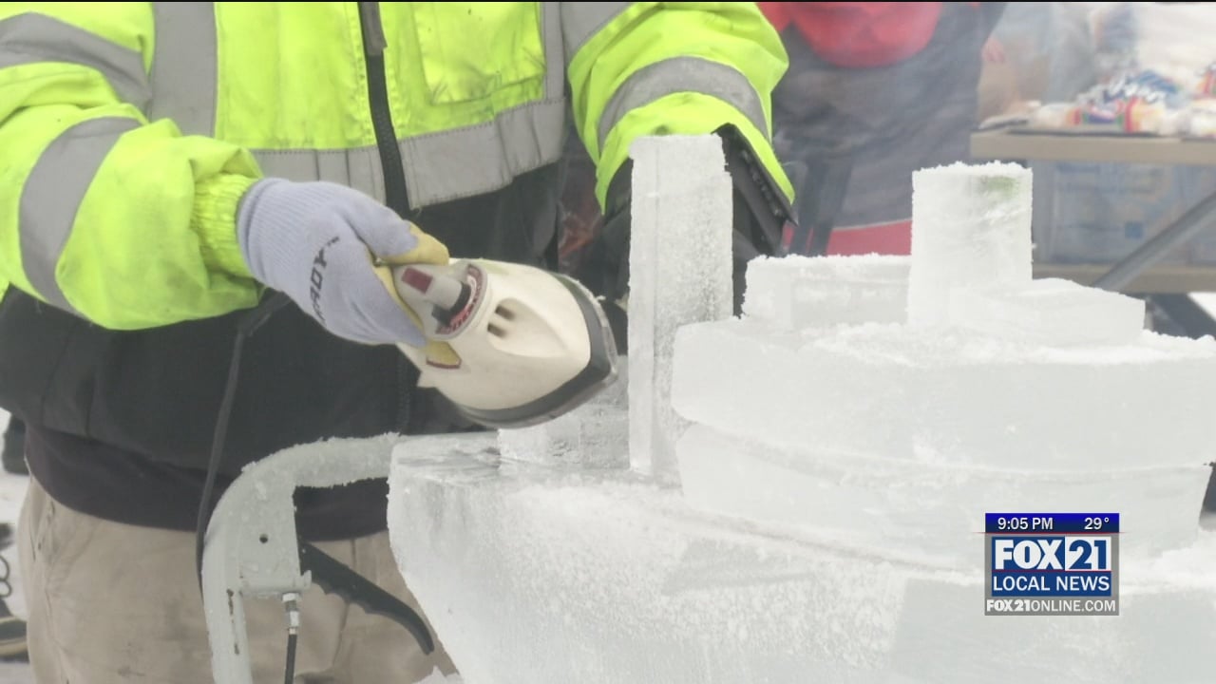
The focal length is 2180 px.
**I'm wondering whether the white work glove at pixel (334,256) is less wide than 0.04m. (yes/no)**
no

**will need to grip the reflective silver stripe on jacket at pixel (438,157), how wide is it
Give it in meters.**
Somewhere near 0.06m.

**So how long's the ice block at pixel (673,279) in meters?**
Estimated 0.24m.

